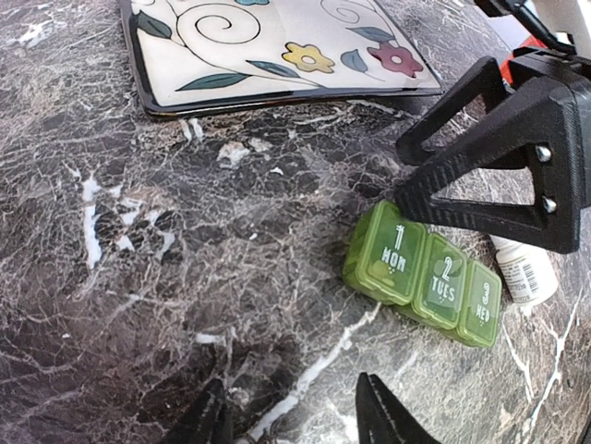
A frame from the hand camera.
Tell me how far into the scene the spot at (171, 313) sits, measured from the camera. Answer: About 0.11 metres
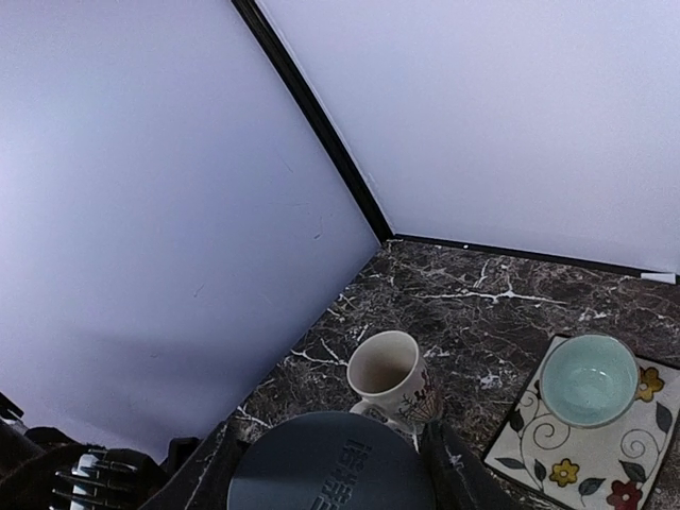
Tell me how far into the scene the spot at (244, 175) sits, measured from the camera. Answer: About 0.69 metres
